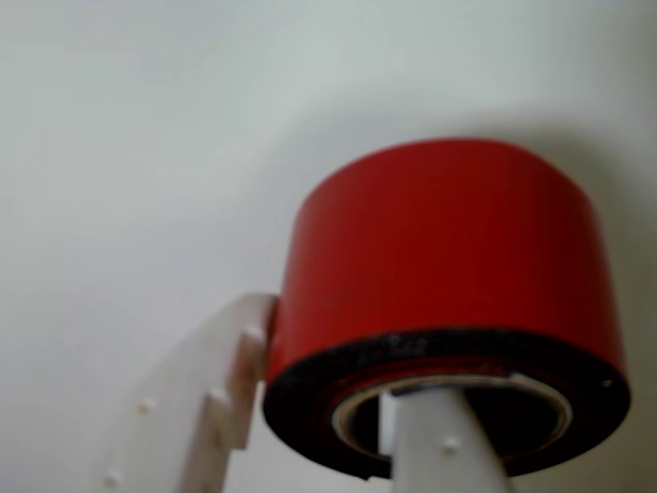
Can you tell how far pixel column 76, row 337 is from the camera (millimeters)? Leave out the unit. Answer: 182
